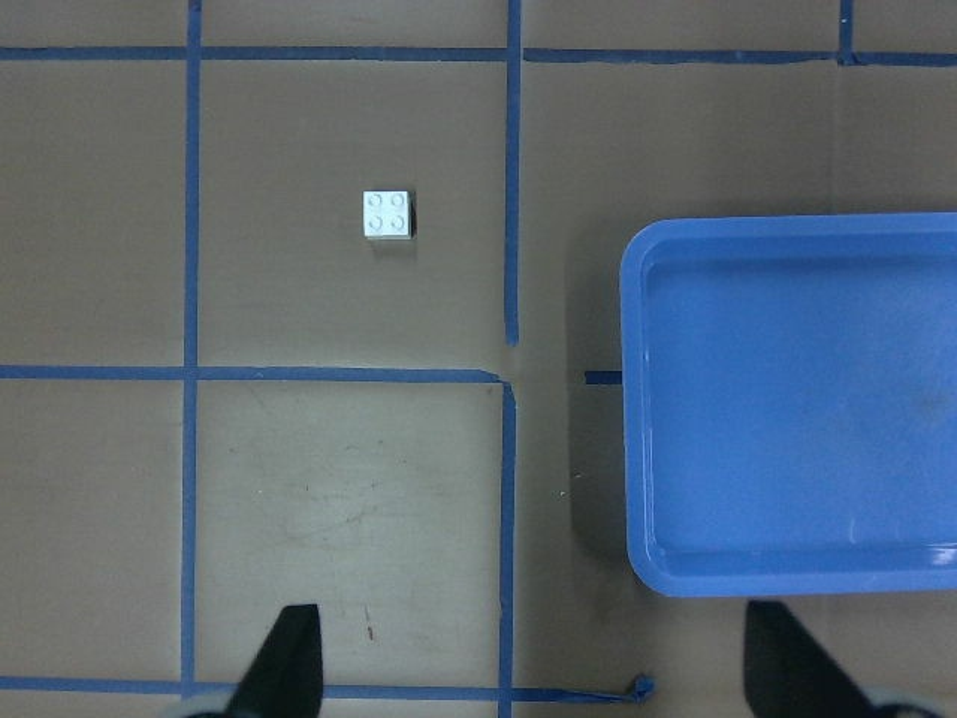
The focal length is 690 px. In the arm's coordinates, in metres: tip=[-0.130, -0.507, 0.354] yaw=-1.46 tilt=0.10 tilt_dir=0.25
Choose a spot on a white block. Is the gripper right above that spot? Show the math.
White block: pixel (386, 210)
Spot straight below the gripper: (506, 435)
Gap right in the image ~ -0.087 m
Gap up in the image ~ 0.168 m
Image right, in the arm's axes = (cos(yaw), sin(yaw)) = (cos(-1.46), sin(-1.46)) = (0.111, -0.994)
Image up, in the arm's axes = (-sin(yaw), cos(yaw)) = (0.994, 0.111)
Move = gap right * image right + gap up * image up = -0.087 * (0.111, -0.994) + 0.168 * (0.994, 0.111) = (0.157, 0.105) m
Target = tip + move = (-0.130, -0.507) + (0.157, 0.105) = (0.027, -0.402) m
Distance to move = sqrt(0.157**2 + 0.105**2) = 0.189 m
Lined up (within 0.02 m)? 0.189 >= 0.02, so no
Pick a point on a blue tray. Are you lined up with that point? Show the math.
Blue tray: pixel (788, 343)
Spot straight below the gripper: (506, 435)
Gap right in the image ~ 0.209 m
Gap up in the image ~ 0.067 m
Image right, in the arm's axes = (cos(yaw), sin(yaw)) = (cos(-1.46), sin(-1.46)) = (0.111, -0.994)
Image up, in the arm's axes = (-sin(yaw), cos(yaw)) = (0.994, 0.111)
Move = gap right * image right + gap up * image up = 0.209 * (0.111, -0.994) + 0.067 * (0.994, 0.111) = (0.090, -0.200) m
Target = tip + move = (-0.130, -0.507) + (0.090, -0.200) = (-0.040, -0.707) m
Distance to move = sqrt(0.090**2 + (-0.200)**2) = 0.219 m
Lined up (within 0.02 m)? 0.219 >= 0.02, so no
